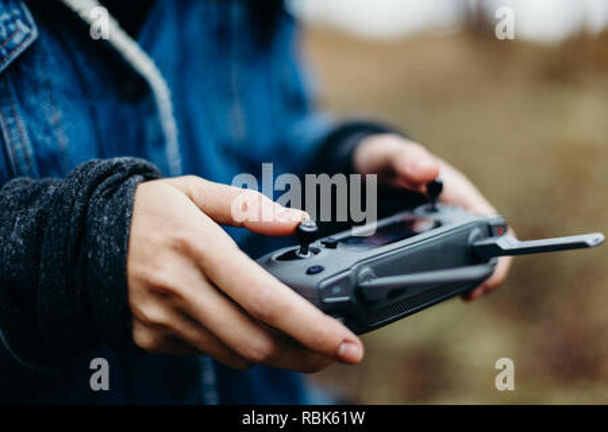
Q: Depth to the drone remote controller at pixel (401,261), please. Tell me briefly.
A: Roughly 339 mm from the viewpoint.
Q: Between the spot at (224,3) and the remote control antenna at pixel (534,245), what's closest to the camera? Tell me briefly.
A: It looks like the remote control antenna at pixel (534,245) is nearer.
Q: How far does the drone remote controller at pixel (401,261) sit from the remote control antenna at pixel (534,245)? Tell me briefly.
A: About 70 mm.
Q: Going by depth from the camera, is the spot at (2,51) the nearer one relative to the spot at (146,137)? (yes/no)
A: yes
Q: How far away does the spot at (77,92) sit from the point where this was shot? Tell me briefly.
A: It's about 373 mm away.
Q: Please determine how far apart the spot at (146,137) and the spot at (224,3) are. Tell me briefly.
A: Around 131 mm.
Q: Let me check the distance from the spot at (77,92) to the spot at (2,51). Tell me briefly.
A: Roughly 44 mm in a straight line.
